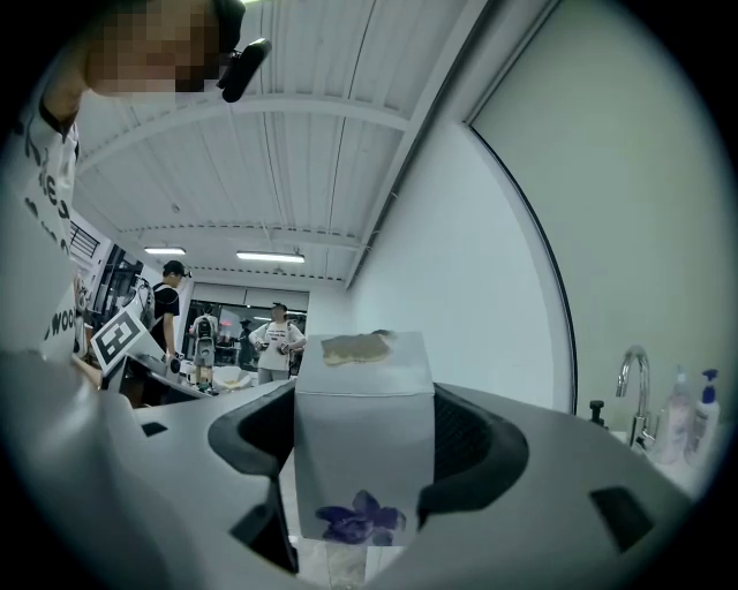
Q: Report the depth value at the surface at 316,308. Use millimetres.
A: about 4052 millimetres
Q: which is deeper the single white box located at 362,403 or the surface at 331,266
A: the surface at 331,266
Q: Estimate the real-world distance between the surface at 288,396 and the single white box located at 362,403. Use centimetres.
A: about 4.2 centimetres
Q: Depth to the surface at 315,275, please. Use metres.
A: about 4.286 metres
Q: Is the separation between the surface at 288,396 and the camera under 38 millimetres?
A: no
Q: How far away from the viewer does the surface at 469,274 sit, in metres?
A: about 0.742 metres
